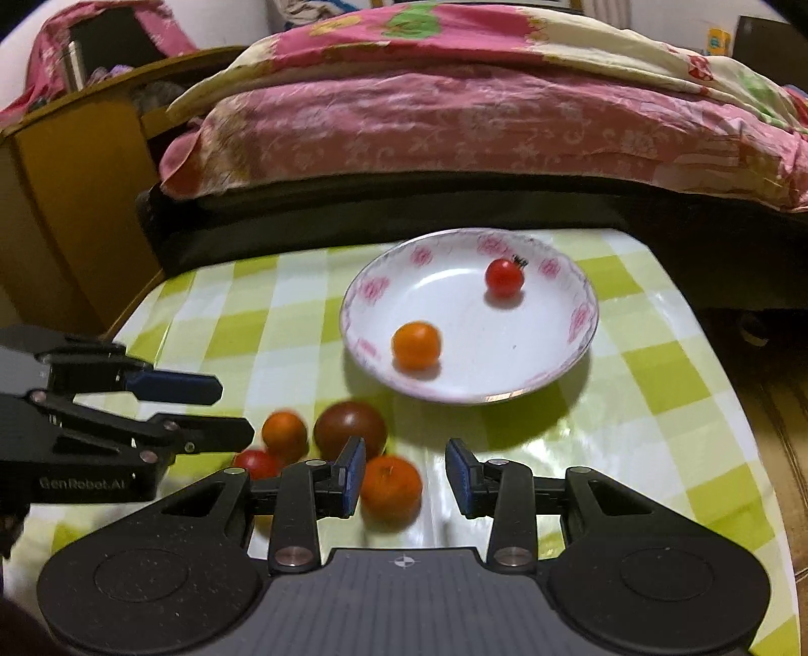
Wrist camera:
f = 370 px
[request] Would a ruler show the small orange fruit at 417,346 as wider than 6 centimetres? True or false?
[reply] false
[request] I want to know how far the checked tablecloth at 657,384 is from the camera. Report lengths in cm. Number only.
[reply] 21.7
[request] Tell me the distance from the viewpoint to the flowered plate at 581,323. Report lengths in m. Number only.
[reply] 0.234
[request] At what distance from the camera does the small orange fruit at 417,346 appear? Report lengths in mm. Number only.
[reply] 242
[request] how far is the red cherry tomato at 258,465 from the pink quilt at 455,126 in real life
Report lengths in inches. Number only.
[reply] 12.8
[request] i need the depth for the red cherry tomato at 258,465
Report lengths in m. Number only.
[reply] 0.201
